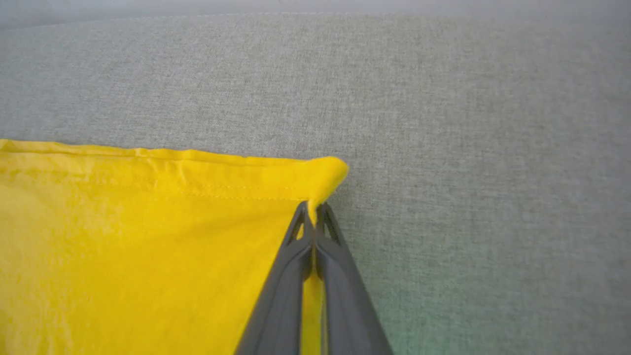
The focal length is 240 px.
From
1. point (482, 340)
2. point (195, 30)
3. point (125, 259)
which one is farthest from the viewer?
point (195, 30)

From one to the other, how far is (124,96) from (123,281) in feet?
0.393

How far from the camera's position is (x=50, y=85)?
0.175 m

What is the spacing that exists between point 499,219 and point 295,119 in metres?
0.119

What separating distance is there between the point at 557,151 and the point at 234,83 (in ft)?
0.626

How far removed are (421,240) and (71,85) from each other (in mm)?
259

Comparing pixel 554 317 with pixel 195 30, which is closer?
pixel 554 317

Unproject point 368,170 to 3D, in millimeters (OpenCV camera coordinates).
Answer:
(29, -3, 130)

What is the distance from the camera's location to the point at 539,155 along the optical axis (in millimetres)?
125

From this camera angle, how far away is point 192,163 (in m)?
0.133

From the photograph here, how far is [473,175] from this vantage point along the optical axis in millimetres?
124

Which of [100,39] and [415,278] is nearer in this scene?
[415,278]

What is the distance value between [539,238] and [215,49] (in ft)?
0.732

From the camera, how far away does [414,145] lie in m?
0.132

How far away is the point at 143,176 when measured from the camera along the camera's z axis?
0.465 feet

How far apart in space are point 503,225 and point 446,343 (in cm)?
6.1

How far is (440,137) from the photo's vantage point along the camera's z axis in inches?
5.20

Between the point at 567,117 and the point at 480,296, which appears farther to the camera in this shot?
the point at 567,117

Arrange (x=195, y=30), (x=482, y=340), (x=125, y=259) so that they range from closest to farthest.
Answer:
1. (x=482, y=340)
2. (x=125, y=259)
3. (x=195, y=30)

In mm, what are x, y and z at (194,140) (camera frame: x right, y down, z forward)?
(-72, -21, 145)

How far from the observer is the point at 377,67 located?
0.151 metres

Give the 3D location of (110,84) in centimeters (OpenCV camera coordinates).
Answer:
(-14.5, -6.5, 16.8)

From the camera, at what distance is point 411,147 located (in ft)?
0.431
